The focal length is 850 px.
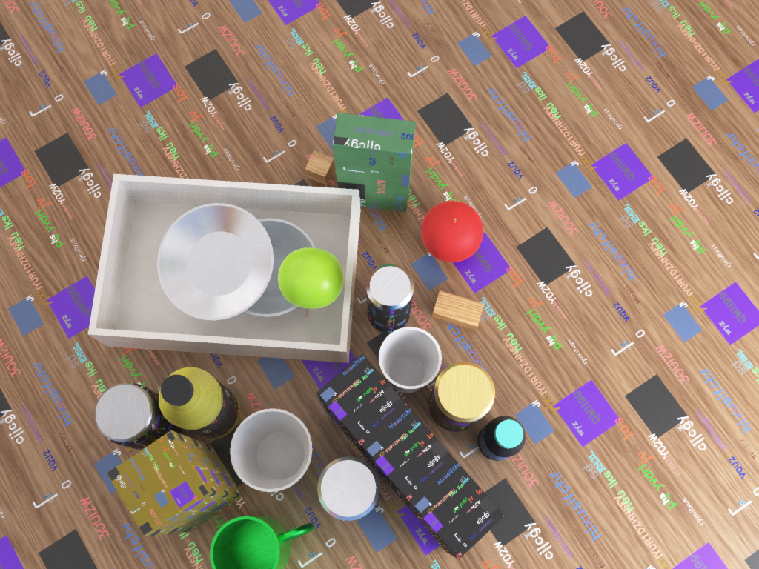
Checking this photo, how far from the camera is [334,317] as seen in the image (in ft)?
3.47

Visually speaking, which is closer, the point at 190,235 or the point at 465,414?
the point at 465,414

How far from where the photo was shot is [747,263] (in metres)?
1.08

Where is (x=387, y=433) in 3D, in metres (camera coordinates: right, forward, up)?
(0.008, 0.862, -0.152)

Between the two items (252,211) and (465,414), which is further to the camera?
(252,211)

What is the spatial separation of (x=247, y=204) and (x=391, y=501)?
41.2 cm

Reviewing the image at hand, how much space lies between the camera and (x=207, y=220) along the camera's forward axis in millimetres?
1022

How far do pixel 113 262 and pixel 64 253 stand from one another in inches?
3.90

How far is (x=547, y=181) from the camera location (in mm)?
1108

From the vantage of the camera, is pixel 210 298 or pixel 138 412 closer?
pixel 138 412

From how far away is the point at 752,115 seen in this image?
1.13 metres

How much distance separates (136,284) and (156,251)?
0.05 meters

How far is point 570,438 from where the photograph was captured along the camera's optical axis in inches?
40.24

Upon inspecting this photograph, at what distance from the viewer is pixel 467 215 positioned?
1025mm

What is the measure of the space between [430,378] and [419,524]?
0.19 metres

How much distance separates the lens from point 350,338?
1.05 m

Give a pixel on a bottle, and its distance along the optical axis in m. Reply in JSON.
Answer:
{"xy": [199, 403], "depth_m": 0.868}

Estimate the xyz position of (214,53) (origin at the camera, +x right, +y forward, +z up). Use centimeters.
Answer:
(-22.6, 115.7, 31.6)
